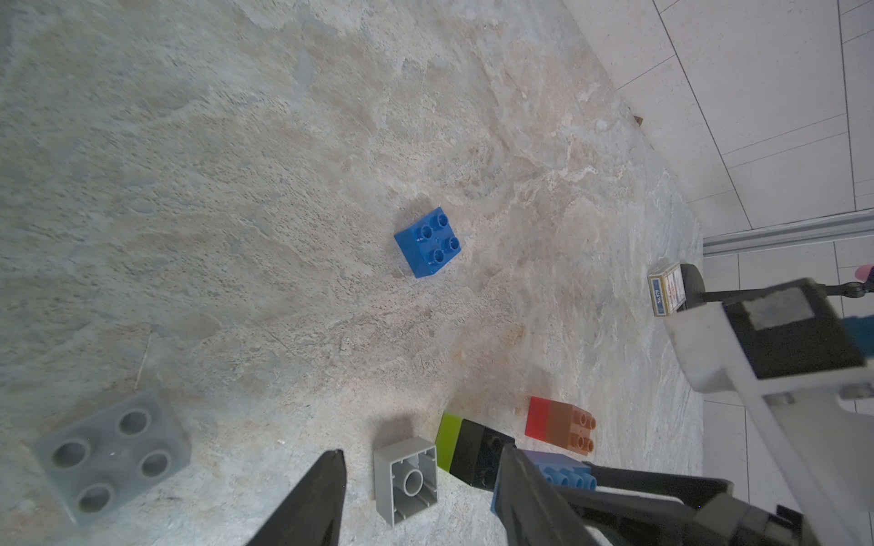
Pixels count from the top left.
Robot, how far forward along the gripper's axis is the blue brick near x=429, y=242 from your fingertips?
around 12.0 centimeters

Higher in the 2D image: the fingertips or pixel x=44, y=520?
the fingertips

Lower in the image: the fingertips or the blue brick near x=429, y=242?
the fingertips

